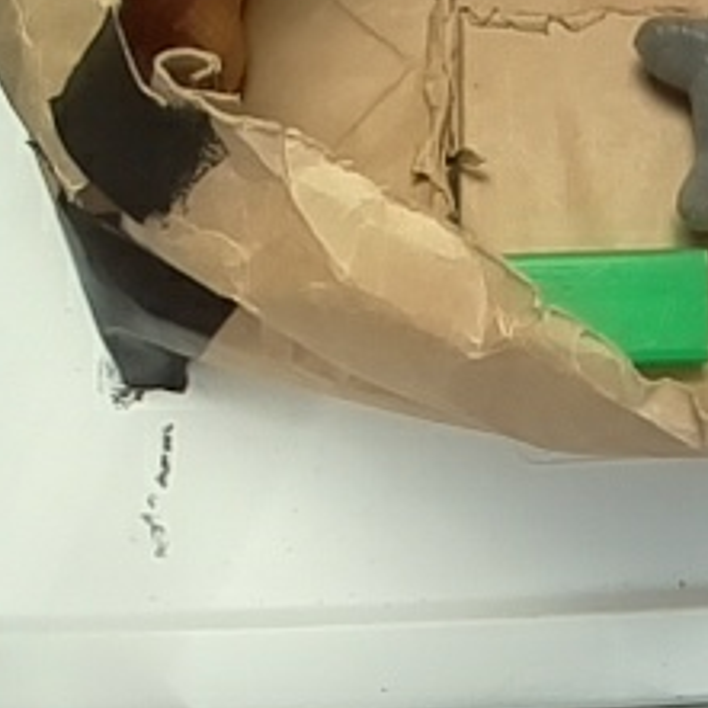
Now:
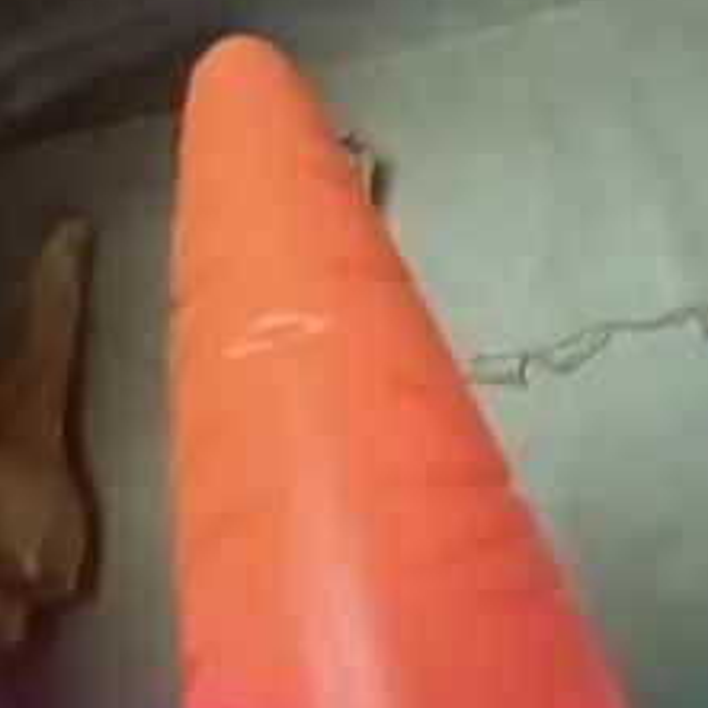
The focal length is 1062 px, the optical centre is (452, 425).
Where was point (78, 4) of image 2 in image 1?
out of view
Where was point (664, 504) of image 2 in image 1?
[621, 121]
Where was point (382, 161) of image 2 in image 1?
out of view
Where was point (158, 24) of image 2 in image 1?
out of view
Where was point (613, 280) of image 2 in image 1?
out of view
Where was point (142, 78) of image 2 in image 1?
out of view
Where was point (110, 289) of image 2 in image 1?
out of view
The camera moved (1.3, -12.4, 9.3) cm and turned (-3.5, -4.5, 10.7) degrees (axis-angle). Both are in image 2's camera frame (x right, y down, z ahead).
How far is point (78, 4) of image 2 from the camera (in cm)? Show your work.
Same point in image 1: out of view, so can't triangulate
Depth ≈ 18.8 cm
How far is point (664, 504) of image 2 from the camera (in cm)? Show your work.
Same point in image 1: (621, 121)
Lens distortion: small
Corrected for the turn = (621, 121) rotated by (3.5, 4.5, -10.7) degrees = (644, 10)
Shift in y = 10 - 504 = -494 px
Pixels from centre = 10 - 425 = -415 px
Depth = (focal length · move down - pixels from centre · move ahead) / shift = (1062 · (-12.4) - (-415) · 9.3) / (-494) = (-13168.8 - (-3859.5)) / (-494) = -9309.3 / (-494) = 18.8 cm
